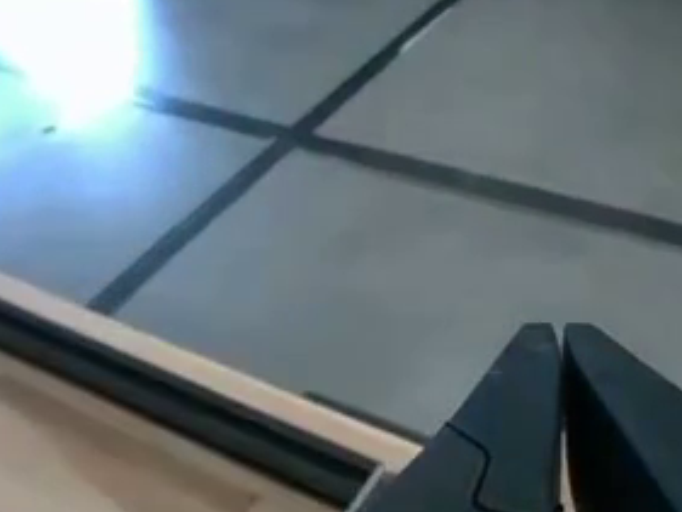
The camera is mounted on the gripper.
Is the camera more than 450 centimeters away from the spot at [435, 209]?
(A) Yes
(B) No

B

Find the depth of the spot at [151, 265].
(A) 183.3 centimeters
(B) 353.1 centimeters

A

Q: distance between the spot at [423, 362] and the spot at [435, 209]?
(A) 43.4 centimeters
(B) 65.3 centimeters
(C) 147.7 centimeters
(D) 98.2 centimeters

A

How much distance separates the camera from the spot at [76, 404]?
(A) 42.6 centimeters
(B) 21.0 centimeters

A

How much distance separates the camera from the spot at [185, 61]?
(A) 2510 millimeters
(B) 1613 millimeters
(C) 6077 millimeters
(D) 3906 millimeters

A

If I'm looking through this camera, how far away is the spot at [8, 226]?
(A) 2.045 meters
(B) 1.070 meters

A

